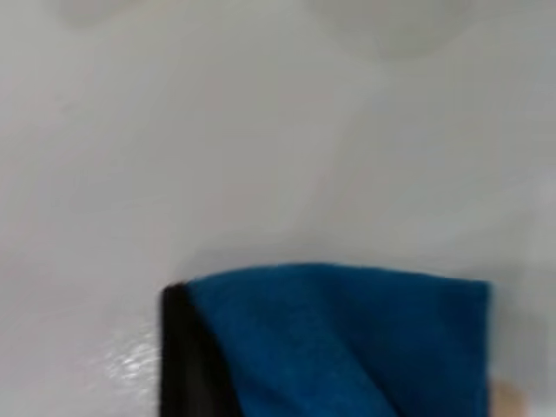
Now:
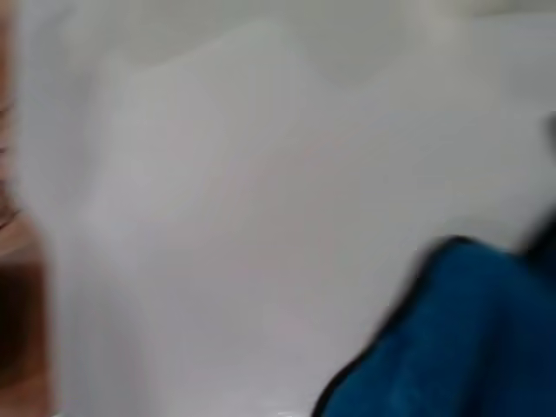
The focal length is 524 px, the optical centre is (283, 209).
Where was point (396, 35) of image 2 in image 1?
out of view
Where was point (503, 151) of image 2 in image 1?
[296, 116]
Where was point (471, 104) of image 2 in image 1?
[265, 63]
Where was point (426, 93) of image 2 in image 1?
[219, 46]
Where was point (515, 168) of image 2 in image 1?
[307, 135]
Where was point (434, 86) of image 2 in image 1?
[227, 39]
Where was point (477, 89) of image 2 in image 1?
[271, 45]
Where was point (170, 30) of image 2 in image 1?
out of view
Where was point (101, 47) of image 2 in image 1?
out of view
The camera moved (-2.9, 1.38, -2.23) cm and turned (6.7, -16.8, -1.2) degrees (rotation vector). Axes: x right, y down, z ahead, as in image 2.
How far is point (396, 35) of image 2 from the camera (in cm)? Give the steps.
Match in image 1: out of view, so can't triangulate
Estimated depth ≈ 28.5 cm
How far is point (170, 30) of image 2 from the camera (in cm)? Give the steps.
Match in image 1: out of view, so can't triangulate
Estimated depth ≈ 33.7 cm
